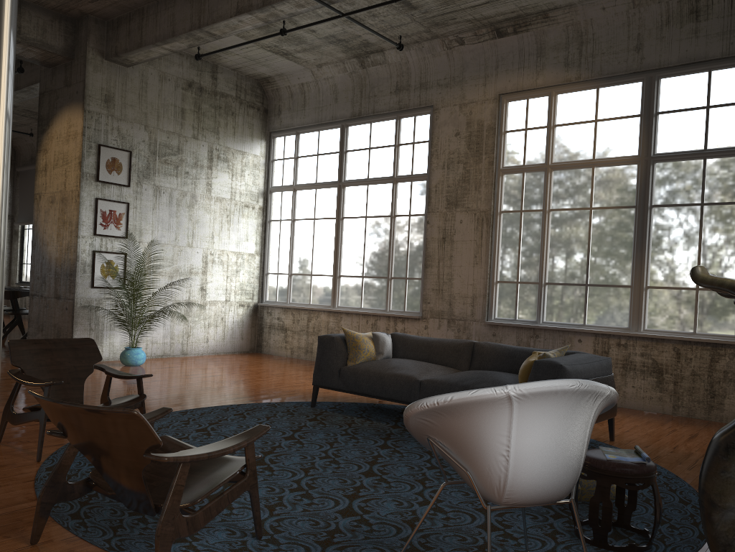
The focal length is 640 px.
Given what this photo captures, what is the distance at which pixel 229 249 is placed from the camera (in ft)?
39.1

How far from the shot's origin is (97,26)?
9.73 m

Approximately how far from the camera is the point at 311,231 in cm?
1182

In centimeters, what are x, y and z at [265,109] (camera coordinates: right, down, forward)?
(-199, -366, 1248)

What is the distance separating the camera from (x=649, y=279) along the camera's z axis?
8.14m

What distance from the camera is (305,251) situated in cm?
1191

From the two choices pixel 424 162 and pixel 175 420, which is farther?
pixel 424 162

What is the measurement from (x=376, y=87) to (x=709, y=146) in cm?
537

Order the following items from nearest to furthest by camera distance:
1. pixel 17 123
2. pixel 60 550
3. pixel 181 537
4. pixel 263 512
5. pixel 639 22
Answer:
pixel 181 537, pixel 60 550, pixel 263 512, pixel 639 22, pixel 17 123

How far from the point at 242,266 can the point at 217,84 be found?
3.35 metres

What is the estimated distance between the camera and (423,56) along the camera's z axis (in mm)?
10163

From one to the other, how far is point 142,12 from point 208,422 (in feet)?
21.1

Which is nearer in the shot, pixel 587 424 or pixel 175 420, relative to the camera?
pixel 587 424

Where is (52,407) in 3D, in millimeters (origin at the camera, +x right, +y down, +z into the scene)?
(-1439, 507, 2902)

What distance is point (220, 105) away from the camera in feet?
38.1

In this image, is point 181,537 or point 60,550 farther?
point 60,550

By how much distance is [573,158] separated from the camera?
28.8 feet

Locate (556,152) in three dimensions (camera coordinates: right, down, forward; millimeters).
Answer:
(2659, -2019, 8944)

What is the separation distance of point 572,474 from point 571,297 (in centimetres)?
648

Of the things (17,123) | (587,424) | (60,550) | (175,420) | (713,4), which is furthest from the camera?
(17,123)

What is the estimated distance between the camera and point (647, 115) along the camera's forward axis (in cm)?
818

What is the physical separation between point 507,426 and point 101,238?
8899mm

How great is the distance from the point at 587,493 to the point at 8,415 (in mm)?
4293
